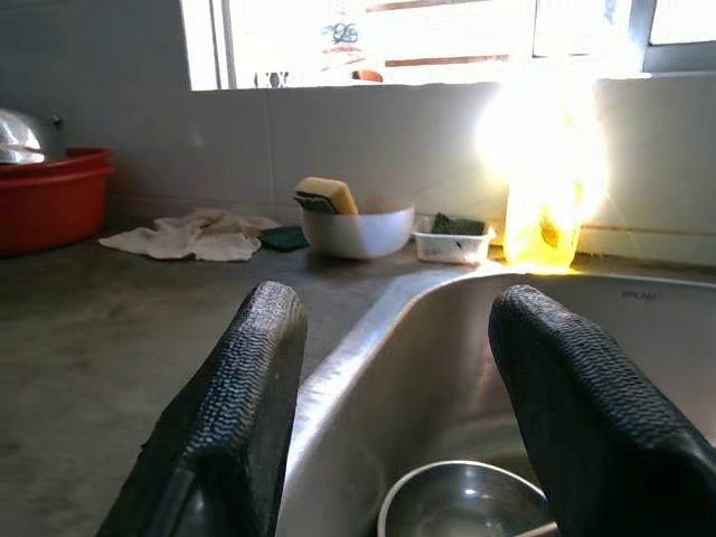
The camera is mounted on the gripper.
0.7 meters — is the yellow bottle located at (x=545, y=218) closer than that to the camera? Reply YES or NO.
YES
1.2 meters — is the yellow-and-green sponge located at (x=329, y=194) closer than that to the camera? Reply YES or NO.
YES
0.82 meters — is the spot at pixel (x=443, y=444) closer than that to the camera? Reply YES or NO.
YES
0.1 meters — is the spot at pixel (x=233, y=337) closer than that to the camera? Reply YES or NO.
YES
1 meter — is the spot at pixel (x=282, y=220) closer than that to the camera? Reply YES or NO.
YES
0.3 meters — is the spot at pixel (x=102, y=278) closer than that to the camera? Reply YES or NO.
NO
